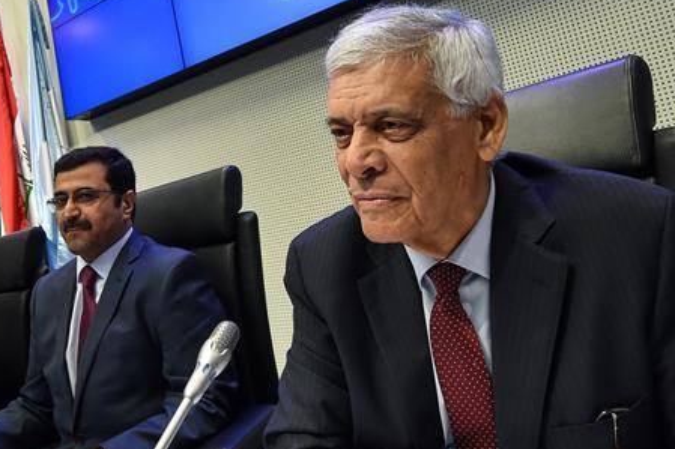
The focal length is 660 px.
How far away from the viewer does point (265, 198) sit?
3176 mm

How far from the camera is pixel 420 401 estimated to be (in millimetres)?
1059

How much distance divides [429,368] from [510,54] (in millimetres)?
1830

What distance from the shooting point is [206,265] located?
195 centimetres

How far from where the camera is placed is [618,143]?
1.26 meters

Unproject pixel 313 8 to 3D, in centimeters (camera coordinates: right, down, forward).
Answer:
(-11, -94, 283)

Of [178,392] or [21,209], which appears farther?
[21,209]

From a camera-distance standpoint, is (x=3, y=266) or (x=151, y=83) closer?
(x=3, y=266)

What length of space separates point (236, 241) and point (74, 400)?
0.66 m

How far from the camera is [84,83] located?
366 centimetres

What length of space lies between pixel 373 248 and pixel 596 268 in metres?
0.33

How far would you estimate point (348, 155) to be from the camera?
3.57ft

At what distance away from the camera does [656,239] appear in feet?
3.33

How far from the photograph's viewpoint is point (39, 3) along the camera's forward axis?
4.17 meters

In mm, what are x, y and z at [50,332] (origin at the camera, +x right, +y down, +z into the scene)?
(-905, 343, 2000)

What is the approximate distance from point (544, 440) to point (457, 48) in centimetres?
58

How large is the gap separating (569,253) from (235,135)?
2.42m

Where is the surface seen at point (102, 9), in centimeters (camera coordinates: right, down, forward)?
(-134, -123, 353)

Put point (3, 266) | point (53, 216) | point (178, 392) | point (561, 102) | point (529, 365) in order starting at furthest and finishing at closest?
point (53, 216), point (3, 266), point (178, 392), point (561, 102), point (529, 365)

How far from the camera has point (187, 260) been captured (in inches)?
72.5

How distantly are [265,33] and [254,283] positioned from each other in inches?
58.9

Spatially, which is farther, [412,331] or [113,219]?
[113,219]

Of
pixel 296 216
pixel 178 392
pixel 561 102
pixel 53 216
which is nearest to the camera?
pixel 561 102
